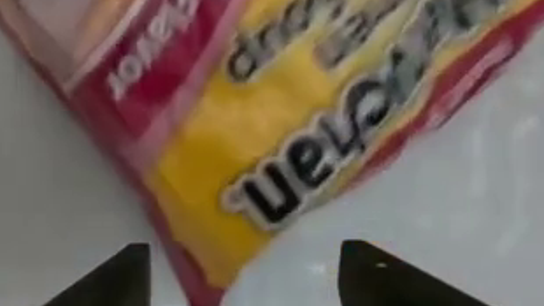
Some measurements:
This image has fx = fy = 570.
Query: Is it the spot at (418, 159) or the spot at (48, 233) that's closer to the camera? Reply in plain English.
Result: In the depth comparison of the spot at (418, 159) and the spot at (48, 233), the closer one is the spot at (48, 233).
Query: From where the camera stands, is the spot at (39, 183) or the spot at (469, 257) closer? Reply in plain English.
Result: Of the spot at (39, 183) and the spot at (469, 257), the camera is closer to the spot at (39, 183).
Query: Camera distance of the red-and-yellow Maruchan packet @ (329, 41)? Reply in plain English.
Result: The distance from the camera to the red-and-yellow Maruchan packet @ (329, 41) is 111 mm.
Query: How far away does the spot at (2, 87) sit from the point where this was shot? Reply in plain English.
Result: Along the camera's viewing axis, the spot at (2, 87) is 121 mm out.
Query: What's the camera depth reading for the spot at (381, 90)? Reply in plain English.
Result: The camera depth at the spot at (381, 90) is 118 mm.
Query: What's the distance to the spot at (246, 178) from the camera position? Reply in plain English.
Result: The distance from the camera to the spot at (246, 178) is 109 mm.
